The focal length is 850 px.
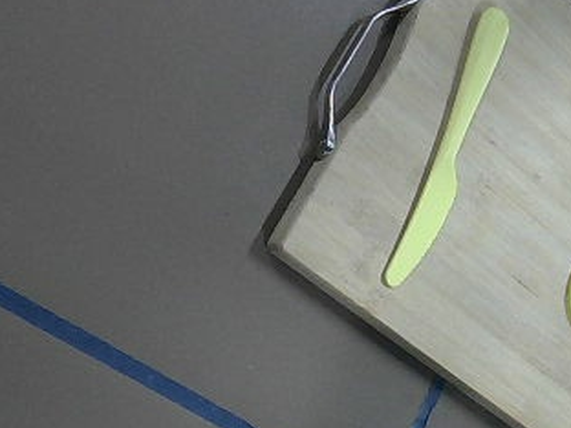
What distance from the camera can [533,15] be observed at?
1.761 ft

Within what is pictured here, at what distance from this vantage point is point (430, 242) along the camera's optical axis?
49.8 cm

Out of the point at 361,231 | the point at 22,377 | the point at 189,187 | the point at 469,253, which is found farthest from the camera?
the point at 469,253

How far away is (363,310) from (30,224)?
0.19 meters

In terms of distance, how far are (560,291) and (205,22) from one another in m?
0.28

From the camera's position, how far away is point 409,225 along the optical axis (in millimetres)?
490

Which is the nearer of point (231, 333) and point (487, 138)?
point (231, 333)

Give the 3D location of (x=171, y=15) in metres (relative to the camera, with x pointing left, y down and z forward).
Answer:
(0.059, -0.101, 0.442)

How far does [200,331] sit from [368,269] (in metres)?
0.10

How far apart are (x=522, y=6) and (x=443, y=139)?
0.334ft

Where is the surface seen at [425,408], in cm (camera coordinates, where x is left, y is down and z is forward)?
(-8.4, 11.7, 51.1)

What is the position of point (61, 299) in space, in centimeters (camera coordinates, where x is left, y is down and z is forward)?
(11.0, 4.2, 41.2)

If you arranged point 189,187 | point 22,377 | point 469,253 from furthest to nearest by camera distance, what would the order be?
1. point 469,253
2. point 189,187
3. point 22,377

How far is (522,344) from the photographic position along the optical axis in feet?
1.73

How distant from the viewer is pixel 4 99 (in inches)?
15.83

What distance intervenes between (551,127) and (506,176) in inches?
1.87

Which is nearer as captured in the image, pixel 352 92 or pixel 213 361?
pixel 213 361

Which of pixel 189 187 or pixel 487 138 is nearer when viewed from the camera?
pixel 189 187

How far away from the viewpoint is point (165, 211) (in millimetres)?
438

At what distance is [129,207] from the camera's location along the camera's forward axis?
0.43 m

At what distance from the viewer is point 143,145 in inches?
17.06

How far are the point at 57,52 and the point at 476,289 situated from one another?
0.901 feet

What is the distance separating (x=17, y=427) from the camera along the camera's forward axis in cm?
40.0
